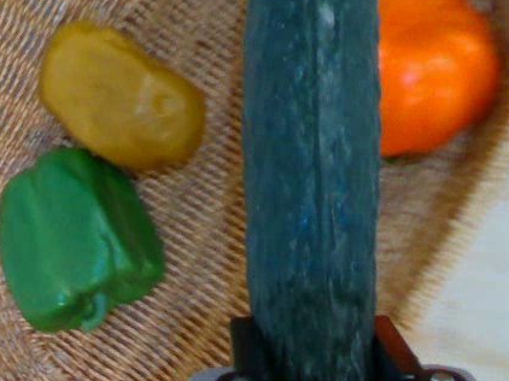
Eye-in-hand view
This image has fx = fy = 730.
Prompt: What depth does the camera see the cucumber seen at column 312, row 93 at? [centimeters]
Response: 15.3 centimeters

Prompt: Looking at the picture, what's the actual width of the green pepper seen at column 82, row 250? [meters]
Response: 0.077 meters

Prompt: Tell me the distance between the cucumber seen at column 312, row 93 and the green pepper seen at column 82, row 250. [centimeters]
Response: 19.6 centimeters

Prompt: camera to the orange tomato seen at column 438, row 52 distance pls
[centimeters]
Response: 28.8 centimeters

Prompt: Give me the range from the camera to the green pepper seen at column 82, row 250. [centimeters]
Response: 33.2 centimeters

